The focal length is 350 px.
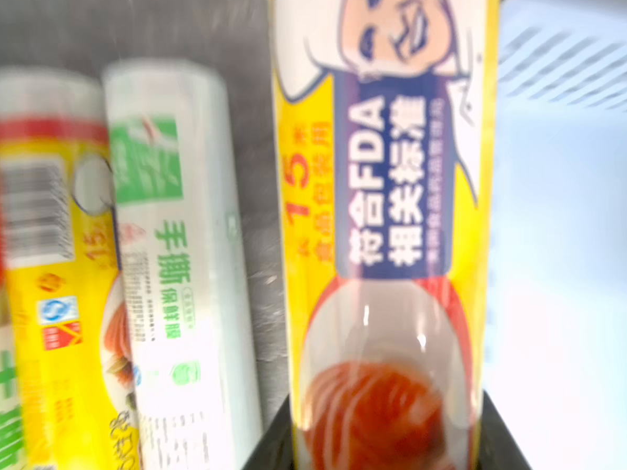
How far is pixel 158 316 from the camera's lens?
16.1cm

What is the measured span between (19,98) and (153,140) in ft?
0.180

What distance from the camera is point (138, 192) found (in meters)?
0.161

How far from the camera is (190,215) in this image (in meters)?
0.159

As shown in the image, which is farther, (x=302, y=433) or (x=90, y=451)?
(x=90, y=451)

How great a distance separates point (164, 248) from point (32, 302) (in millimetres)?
54

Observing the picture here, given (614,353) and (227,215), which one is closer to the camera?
(227,215)

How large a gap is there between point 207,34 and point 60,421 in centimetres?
18.1

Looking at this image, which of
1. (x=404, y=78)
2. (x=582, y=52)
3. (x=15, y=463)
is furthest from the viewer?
(x=15, y=463)

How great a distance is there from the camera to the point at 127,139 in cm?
16.1

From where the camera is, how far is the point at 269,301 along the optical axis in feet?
0.680

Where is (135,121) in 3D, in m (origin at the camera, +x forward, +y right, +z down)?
(0.160, -0.071, -0.044)

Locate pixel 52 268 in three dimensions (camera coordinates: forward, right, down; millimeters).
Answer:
(165, -102, 12)

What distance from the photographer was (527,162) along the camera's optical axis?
8.30 inches

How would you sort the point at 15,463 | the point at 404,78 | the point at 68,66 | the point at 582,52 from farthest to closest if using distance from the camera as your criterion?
the point at 68,66
the point at 15,463
the point at 582,52
the point at 404,78

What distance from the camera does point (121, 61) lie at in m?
0.202

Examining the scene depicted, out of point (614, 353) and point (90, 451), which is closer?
point (90, 451)

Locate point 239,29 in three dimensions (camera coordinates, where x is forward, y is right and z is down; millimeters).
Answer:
(204, -40, -108)

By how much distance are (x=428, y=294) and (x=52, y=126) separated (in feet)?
0.570

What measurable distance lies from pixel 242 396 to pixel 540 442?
0.644 feet

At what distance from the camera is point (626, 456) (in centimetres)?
21.9

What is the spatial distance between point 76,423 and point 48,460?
1.6cm

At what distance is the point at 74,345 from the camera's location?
0.545 feet
